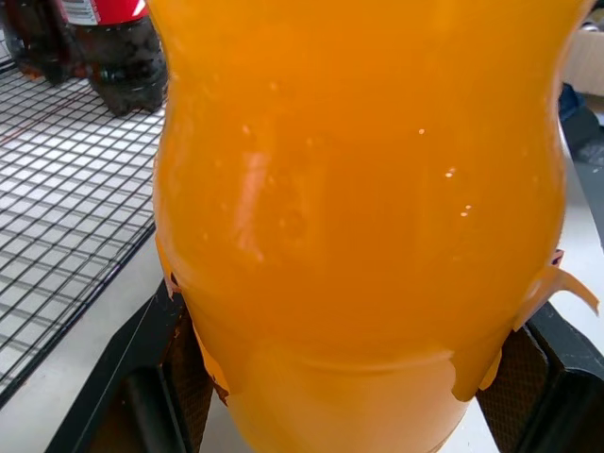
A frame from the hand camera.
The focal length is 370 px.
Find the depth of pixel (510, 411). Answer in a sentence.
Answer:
From the viewpoint of this photo, pixel (510, 411) is 68 mm away.
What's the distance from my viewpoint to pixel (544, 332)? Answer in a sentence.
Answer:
Pixel (544, 332) appears at a camera distance of 63 mm.
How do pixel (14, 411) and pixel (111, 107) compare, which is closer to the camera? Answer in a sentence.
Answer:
Between pixel (14, 411) and pixel (111, 107), the one more in the foreground is pixel (14, 411).
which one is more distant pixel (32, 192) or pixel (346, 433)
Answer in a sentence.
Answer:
Between pixel (346, 433) and pixel (32, 192), the one that lies farther from the camera is pixel (32, 192).
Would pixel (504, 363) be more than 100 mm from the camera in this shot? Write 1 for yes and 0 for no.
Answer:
0
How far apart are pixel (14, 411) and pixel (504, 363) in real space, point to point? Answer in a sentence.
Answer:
The segment joining pixel (14, 411) and pixel (504, 363) has a length of 164 mm.
